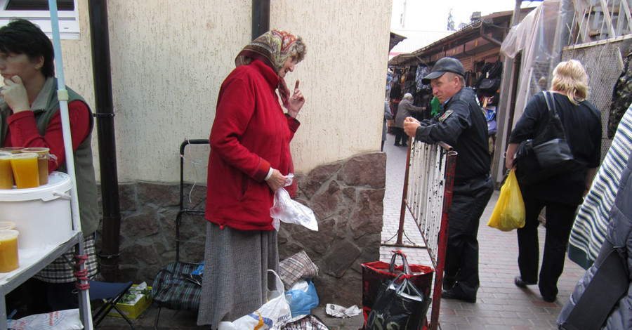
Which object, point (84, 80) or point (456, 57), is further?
point (456, 57)

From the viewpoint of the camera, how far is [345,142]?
10.6ft

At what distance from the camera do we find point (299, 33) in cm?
312

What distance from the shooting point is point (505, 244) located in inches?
202

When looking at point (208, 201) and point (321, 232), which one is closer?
point (208, 201)

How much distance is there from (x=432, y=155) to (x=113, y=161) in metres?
2.50

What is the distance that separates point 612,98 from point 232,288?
12.7ft

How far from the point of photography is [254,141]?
7.74 feet

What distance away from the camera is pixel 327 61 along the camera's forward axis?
3.14 m

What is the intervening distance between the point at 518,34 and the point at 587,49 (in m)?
1.71

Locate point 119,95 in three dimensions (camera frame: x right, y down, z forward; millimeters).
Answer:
(-1582, -556, 3207)

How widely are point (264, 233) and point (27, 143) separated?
1.38 metres

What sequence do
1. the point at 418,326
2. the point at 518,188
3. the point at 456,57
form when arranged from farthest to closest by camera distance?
the point at 456,57 → the point at 518,188 → the point at 418,326

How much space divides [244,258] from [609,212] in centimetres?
194

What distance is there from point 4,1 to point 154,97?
4.60 ft

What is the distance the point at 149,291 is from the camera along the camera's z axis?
3.35 metres

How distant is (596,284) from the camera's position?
1.59 metres

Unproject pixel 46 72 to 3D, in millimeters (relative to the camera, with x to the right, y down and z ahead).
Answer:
(-1420, -487, 2105)

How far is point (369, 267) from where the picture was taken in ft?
9.48

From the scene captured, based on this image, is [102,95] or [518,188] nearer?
[102,95]

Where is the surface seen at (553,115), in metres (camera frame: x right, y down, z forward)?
(1.96, -0.41, 3.31)

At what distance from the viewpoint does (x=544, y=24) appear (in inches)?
221

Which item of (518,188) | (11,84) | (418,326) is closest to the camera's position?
(11,84)
